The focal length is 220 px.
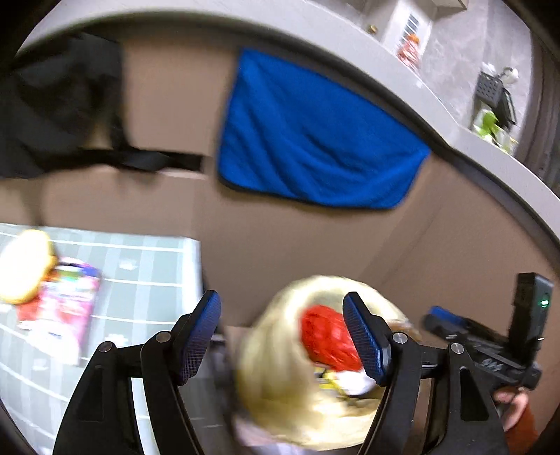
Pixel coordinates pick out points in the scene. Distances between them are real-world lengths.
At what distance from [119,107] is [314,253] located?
384 millimetres

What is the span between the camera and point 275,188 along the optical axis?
27.8 cm

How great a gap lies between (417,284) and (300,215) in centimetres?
30.2

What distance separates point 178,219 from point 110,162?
124 mm

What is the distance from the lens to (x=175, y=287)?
0.223 meters

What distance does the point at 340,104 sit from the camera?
0.224m

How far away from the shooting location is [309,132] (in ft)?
0.785

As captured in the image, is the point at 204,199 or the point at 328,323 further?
the point at 204,199

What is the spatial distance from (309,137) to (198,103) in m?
0.137

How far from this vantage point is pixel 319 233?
1.223 feet

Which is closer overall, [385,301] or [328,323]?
[328,323]

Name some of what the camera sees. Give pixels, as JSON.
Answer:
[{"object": "pink packet", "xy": [65, 303]}]

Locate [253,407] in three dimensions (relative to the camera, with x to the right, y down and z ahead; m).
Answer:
(-0.026, 0.166, 0.160)

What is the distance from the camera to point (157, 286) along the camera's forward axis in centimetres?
21.3

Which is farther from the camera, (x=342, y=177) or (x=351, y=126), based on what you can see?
(x=342, y=177)

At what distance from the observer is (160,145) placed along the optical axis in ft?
0.665

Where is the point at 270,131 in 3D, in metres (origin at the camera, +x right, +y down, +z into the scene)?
(-0.011, -0.118, 0.224)

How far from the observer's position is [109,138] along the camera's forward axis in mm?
165
